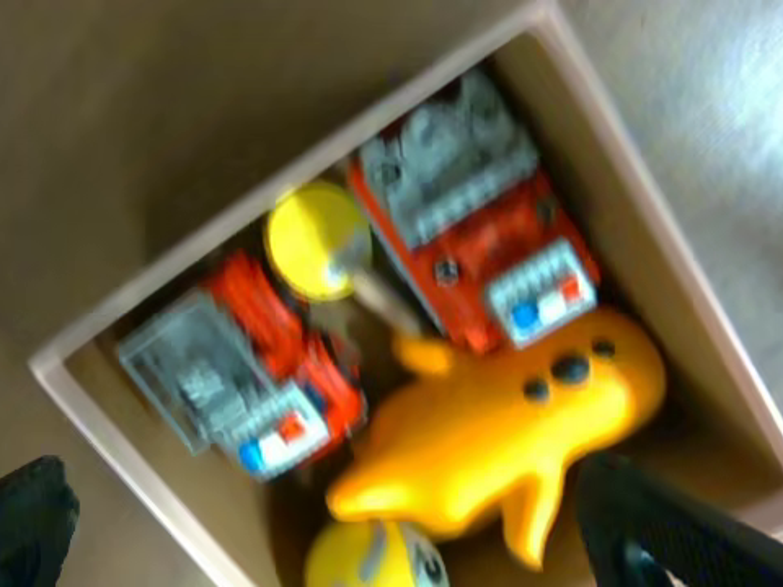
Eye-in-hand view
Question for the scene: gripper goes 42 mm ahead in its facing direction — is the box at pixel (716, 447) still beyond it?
Yes.
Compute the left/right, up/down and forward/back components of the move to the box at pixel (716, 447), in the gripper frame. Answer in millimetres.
Go 150 mm right, 70 mm down and 85 mm forward.
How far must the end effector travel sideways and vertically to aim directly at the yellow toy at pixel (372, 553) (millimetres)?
Jog 18 mm right and 114 mm down.
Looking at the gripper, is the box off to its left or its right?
My answer: right.
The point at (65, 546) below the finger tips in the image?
Yes.
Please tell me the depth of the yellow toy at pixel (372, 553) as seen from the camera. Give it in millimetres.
About 212 mm.
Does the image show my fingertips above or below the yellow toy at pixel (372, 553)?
The fingertips appear above the yellow toy at pixel (372, 553) in the image.
